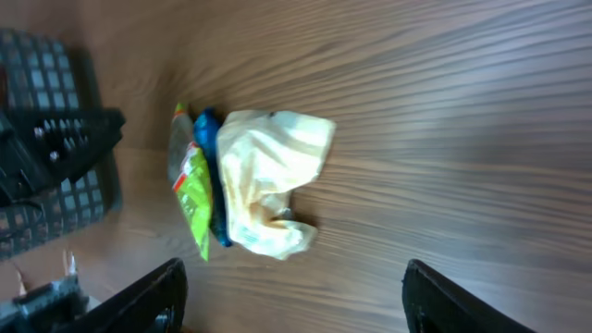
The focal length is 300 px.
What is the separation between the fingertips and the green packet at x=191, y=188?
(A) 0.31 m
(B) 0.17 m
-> A
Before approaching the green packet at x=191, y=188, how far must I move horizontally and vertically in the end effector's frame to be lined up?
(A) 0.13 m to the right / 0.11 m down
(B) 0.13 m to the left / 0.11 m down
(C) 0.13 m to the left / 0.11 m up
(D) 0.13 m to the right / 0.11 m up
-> B
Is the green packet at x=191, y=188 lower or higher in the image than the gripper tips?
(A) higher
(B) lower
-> A
